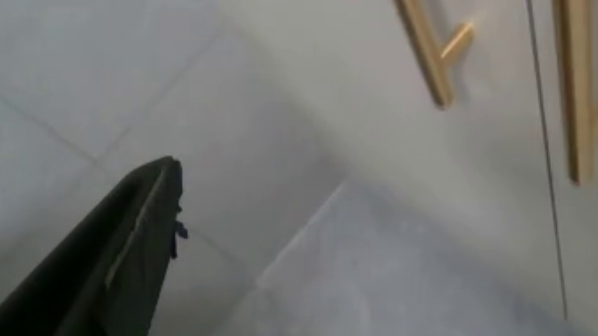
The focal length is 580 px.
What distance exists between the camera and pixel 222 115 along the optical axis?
0.696 meters

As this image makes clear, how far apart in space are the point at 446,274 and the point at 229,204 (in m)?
0.323

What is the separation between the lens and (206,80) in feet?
2.159

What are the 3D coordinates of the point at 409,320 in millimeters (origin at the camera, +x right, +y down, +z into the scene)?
(159, 218, 814)

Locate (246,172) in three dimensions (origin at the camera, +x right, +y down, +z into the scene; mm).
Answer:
(-65, 6, 766)

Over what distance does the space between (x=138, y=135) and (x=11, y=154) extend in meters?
0.123

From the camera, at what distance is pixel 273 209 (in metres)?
0.832

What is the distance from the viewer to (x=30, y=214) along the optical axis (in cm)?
62.5

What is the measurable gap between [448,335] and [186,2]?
0.536 m

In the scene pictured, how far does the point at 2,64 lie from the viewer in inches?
21.02

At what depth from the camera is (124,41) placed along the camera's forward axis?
58.4 centimetres

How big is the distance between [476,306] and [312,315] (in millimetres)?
252

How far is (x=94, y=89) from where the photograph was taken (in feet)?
1.944

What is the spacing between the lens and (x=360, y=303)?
0.862 meters

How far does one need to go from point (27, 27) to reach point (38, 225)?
21.4 cm

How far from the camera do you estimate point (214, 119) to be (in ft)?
2.278

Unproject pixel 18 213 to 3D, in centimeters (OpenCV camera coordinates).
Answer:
(-28.0, 4.6, 61.6)

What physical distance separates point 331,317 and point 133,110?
0.437m
